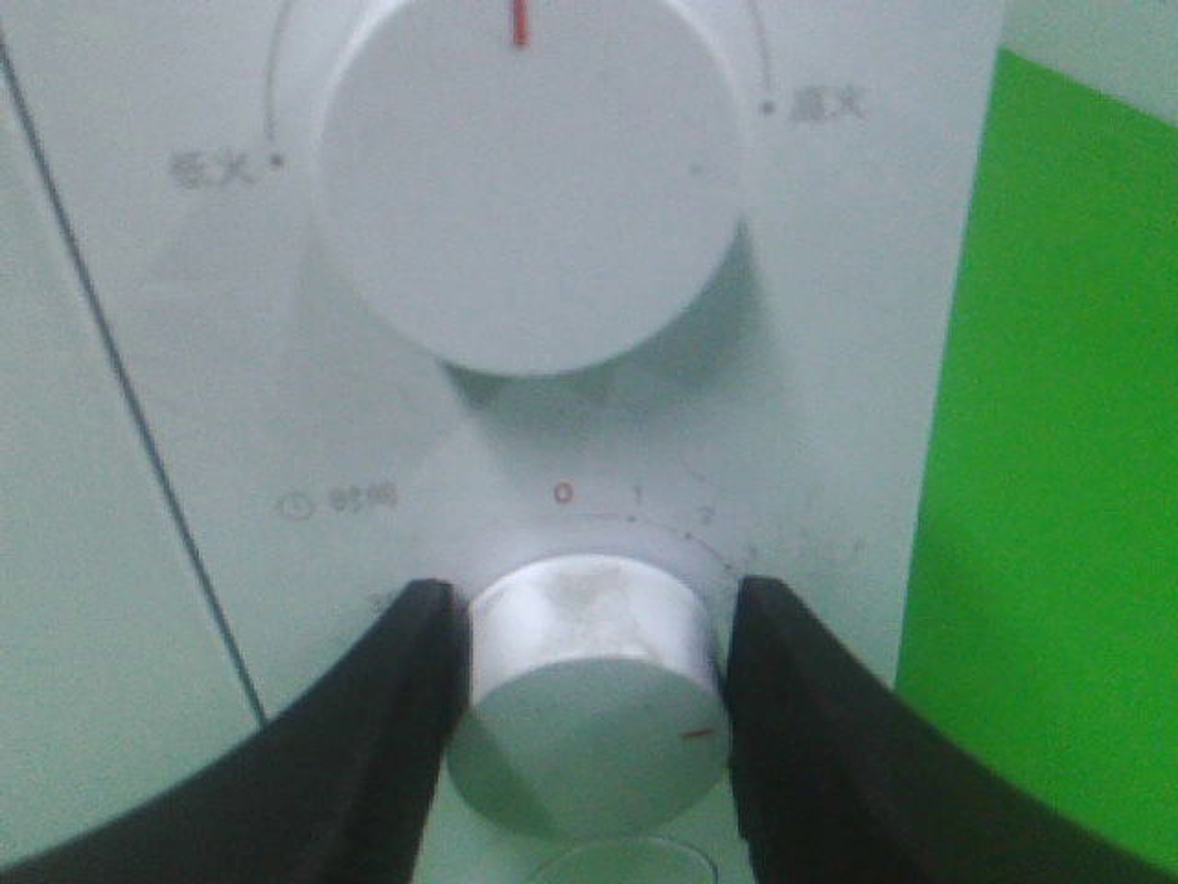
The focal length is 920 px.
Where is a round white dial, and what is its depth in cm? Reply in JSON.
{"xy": [525, 161], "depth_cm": 7.7}
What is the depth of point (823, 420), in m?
0.114
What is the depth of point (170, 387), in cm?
10.3
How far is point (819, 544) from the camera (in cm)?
12.4
